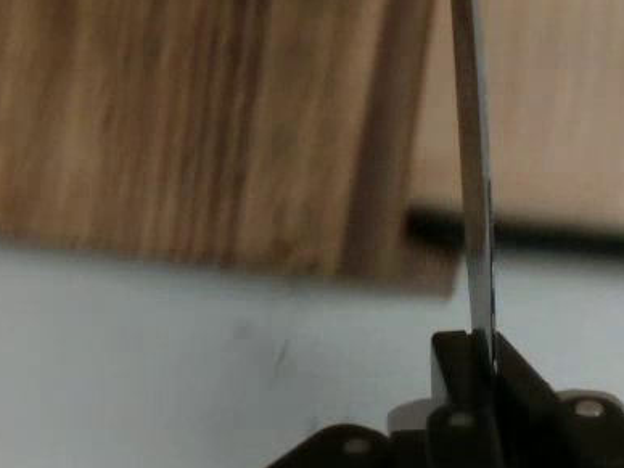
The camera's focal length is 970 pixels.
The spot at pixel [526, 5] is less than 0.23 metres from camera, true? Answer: no
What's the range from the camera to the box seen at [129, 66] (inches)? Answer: 17.9
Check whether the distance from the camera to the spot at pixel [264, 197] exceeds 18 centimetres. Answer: yes
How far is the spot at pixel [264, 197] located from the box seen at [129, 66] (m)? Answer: 0.090
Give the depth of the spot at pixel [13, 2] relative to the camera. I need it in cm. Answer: 47.6
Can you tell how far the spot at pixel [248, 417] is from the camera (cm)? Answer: 45.3
